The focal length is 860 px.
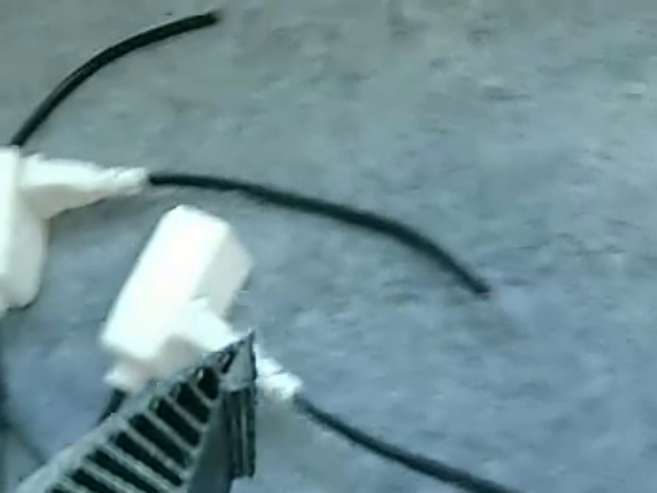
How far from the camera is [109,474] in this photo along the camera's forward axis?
0.10m

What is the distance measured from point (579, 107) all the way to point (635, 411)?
0.313ft

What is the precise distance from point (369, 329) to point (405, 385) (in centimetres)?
2.0

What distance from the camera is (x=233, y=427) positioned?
4.74 inches

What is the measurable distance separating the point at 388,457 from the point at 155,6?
19.2 centimetres

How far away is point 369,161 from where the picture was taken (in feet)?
0.91

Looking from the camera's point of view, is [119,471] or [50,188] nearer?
[119,471]

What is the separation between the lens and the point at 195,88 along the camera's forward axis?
306 millimetres

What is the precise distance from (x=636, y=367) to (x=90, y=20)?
232 millimetres

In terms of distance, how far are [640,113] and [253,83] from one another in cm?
12.8

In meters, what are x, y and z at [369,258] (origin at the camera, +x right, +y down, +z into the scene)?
(0.013, 0.004, 0.264)

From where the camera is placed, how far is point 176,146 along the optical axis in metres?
0.30

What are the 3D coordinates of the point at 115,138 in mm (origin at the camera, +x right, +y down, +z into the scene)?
(-76, -38, 304)

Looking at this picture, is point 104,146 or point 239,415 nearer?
point 239,415

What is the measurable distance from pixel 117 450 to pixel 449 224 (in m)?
0.17

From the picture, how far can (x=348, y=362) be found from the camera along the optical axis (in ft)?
0.83

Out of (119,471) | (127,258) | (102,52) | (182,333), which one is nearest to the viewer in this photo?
(119,471)

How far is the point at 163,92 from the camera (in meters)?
0.31

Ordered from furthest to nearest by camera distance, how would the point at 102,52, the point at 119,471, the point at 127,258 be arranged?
the point at 102,52, the point at 127,258, the point at 119,471

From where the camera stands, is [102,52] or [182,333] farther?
[102,52]

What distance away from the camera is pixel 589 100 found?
271mm

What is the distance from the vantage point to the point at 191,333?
243 mm

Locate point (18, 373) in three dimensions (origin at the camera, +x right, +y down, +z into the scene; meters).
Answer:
(-0.099, 0.040, 0.273)
